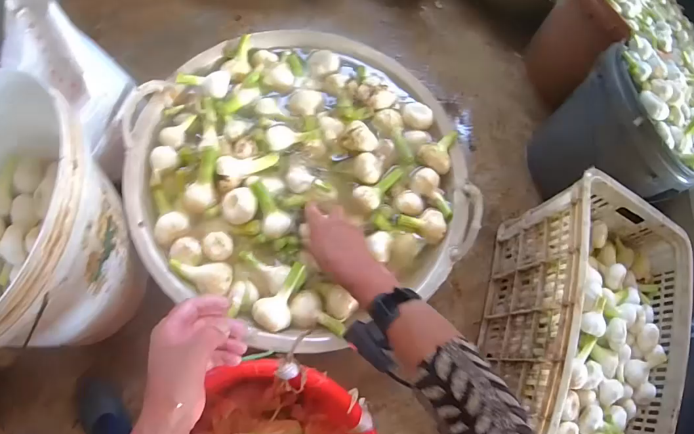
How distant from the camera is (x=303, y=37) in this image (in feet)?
2.14

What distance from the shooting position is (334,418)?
1.657ft

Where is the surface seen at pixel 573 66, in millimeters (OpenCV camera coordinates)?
(506, -339, 741)

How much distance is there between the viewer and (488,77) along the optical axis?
3.159 feet

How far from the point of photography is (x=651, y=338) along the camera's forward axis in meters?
0.57

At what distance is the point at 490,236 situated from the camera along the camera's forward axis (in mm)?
817

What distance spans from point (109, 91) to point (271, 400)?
513mm

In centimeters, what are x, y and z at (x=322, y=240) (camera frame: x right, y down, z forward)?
(-3.2, 3.1, 53.2)

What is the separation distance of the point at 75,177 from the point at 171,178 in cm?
24.1

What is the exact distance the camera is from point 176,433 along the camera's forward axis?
27.8cm

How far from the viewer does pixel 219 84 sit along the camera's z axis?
59.4cm

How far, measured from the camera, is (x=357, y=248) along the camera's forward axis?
505mm

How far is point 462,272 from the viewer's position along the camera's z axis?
2.539ft

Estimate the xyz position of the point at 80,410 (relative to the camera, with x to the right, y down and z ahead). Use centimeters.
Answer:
(-43.6, 31.6, 50.0)
